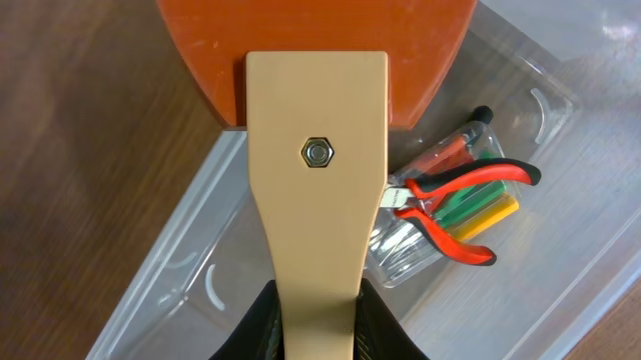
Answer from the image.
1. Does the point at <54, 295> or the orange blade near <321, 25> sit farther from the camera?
the point at <54, 295>
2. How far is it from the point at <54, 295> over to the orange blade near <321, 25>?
About 32.8 centimeters, straight-line.
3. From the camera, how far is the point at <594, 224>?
Somewhere near 23.9 centimeters.
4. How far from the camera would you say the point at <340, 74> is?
I'd say 7.4 centimeters.
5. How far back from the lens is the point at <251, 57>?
Approximately 7.3 centimeters.
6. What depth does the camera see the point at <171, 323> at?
About 26.9 centimeters.
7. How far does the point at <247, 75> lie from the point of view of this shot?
Close to 7.4 centimeters.
